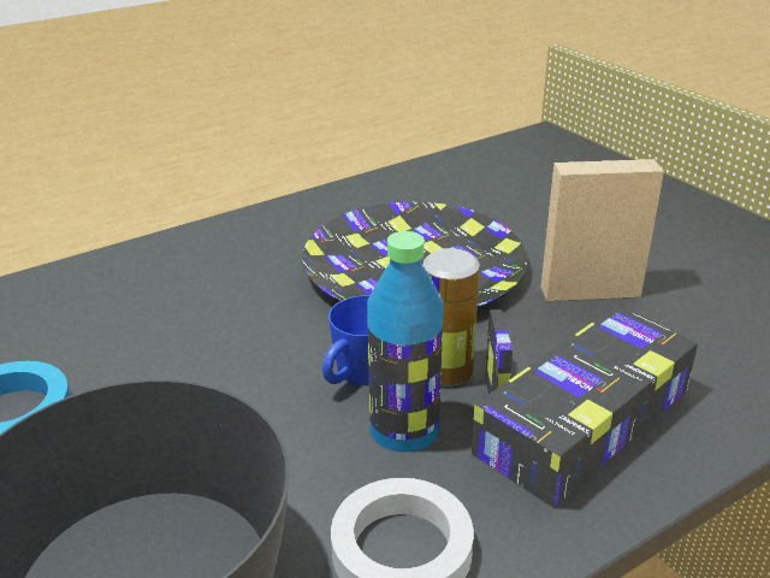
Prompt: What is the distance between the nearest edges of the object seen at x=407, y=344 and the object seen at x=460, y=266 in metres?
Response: 0.04 m

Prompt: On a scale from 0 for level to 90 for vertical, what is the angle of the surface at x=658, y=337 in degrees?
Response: 0 degrees

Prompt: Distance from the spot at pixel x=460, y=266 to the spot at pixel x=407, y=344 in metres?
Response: 0.12 m

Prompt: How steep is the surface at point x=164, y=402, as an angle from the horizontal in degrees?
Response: 81 degrees

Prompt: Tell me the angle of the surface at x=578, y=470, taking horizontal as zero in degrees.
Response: 90 degrees

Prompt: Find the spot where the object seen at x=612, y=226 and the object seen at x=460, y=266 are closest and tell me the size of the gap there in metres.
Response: 0.15 m

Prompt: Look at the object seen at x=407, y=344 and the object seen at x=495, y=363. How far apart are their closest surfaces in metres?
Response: 0.05 m

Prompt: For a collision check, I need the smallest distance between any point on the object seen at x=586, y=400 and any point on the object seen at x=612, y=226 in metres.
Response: 0.10 m

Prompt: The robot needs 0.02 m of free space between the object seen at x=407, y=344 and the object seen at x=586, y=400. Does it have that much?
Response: yes

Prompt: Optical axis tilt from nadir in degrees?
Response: 57 degrees

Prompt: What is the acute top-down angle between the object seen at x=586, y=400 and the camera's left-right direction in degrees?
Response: 44 degrees

